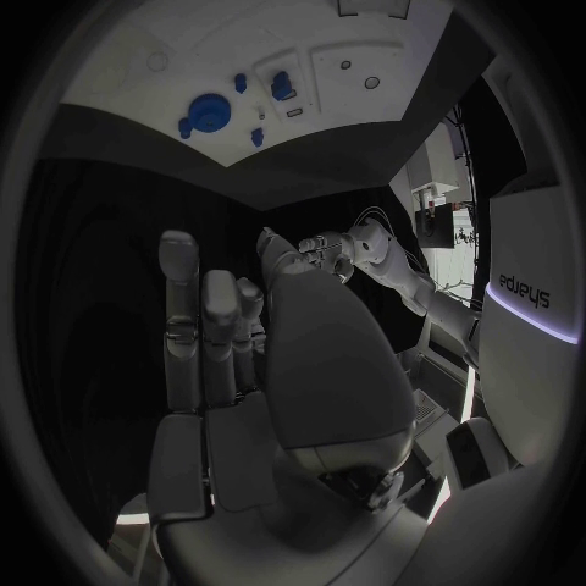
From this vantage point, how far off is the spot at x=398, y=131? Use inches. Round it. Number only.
9
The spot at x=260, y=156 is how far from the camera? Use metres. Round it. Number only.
0.33
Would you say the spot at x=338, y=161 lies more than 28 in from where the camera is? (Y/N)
N
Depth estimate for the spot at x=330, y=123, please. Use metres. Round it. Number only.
0.24
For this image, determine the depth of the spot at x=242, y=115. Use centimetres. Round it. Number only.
19
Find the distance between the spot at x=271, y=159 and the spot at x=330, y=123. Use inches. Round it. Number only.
6
